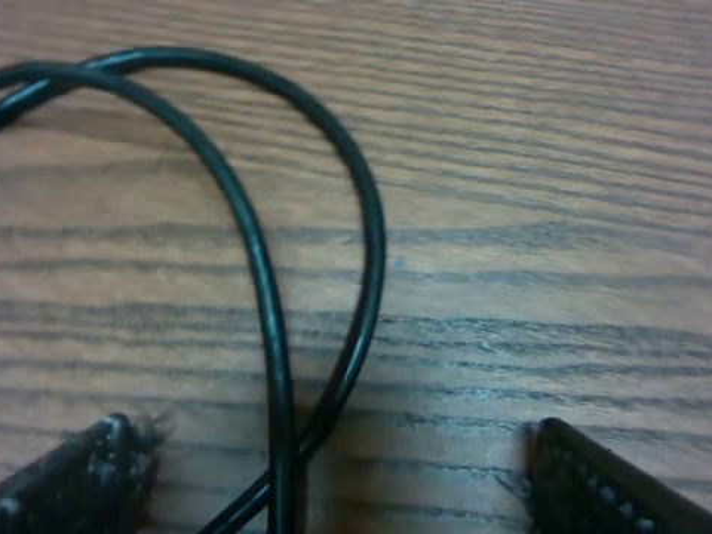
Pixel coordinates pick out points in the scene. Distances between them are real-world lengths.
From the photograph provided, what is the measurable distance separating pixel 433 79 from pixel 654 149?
0.061m

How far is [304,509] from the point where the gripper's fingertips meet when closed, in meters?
0.017

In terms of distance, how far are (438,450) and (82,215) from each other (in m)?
0.103

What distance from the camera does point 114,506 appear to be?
0.076 m

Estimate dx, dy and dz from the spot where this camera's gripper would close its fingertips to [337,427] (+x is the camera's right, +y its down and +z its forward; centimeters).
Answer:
(-0.1, 0.0, 0.8)

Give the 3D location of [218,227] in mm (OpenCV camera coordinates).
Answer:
(-34, -10, 119)

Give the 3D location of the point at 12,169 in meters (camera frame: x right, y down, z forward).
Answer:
(-0.093, -0.026, 0.126)

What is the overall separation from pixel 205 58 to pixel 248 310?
0.249 ft

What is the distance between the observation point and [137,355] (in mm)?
108

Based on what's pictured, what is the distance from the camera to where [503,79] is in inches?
5.30

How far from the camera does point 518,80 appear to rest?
5.29 inches

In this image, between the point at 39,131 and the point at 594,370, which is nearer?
the point at 594,370

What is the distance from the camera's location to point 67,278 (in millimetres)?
115

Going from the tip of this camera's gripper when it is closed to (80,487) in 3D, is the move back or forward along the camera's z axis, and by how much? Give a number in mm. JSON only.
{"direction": "back", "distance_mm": 28}

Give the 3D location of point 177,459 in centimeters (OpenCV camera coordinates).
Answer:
(-3.8, 4.1, 10.1)

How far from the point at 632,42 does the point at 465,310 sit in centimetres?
9.6

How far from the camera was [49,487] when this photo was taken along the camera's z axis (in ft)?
0.209

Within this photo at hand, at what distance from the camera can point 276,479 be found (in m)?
0.096

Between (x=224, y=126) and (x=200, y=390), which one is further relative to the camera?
(x=224, y=126)

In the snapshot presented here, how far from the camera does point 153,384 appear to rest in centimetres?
10.6

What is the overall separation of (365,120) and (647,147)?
0.074m

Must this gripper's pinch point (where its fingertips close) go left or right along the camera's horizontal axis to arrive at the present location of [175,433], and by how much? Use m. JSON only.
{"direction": "left", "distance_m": 0.036}

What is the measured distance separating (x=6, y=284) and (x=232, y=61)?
8.2cm

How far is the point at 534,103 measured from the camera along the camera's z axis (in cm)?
13.2

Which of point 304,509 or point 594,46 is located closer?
point 304,509
